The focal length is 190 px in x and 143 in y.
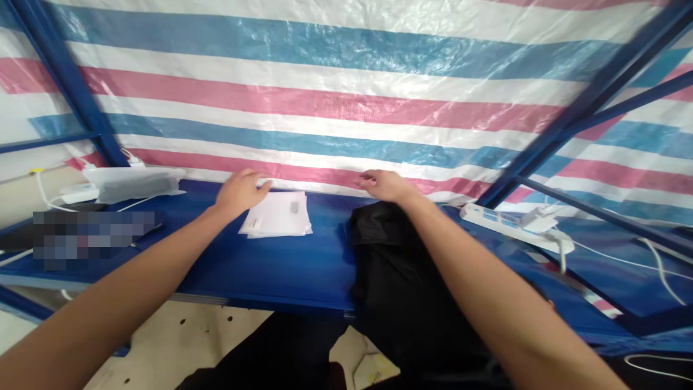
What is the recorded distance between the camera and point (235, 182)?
37.2 centimetres

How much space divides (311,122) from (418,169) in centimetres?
34.2

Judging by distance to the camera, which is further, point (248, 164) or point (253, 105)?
point (248, 164)

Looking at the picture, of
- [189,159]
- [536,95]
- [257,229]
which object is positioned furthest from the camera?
[189,159]

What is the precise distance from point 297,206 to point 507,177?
1.973ft

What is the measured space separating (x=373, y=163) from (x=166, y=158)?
0.67m

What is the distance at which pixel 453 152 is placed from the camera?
0.55m

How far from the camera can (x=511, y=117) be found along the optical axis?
1.649 ft

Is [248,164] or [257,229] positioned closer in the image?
[257,229]

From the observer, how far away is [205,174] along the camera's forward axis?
558mm

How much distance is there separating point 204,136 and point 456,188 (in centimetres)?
80.9

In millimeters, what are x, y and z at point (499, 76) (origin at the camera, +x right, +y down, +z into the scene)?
(315, -331, 457)

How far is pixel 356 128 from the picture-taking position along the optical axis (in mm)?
504

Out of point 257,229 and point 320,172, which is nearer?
point 257,229

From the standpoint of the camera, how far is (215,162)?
1.821 feet

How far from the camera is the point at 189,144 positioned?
50.7 cm

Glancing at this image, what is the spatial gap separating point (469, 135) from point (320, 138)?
36.0 centimetres

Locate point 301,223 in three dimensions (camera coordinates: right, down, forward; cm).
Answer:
(-10.7, 8.7, 44.2)

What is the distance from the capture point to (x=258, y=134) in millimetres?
487

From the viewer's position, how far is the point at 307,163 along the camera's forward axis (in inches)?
22.55

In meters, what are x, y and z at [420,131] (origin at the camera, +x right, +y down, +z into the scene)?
(0.184, -0.219, 0.532)

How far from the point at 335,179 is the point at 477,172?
0.42 metres

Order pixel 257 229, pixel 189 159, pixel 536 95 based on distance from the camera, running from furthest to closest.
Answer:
pixel 189 159 > pixel 536 95 > pixel 257 229
